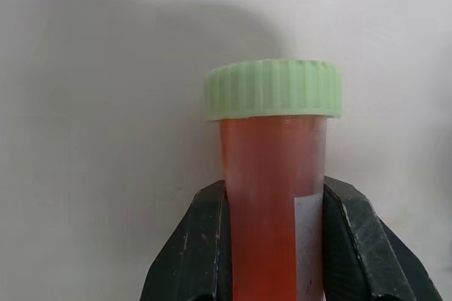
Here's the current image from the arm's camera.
Determine whether the pale green cap is narrower than 0.03 metres. Write 1 for yes and 0 for no.
1

The pale green cap — how long is it? (in meters)
Roughly 0.031 metres.

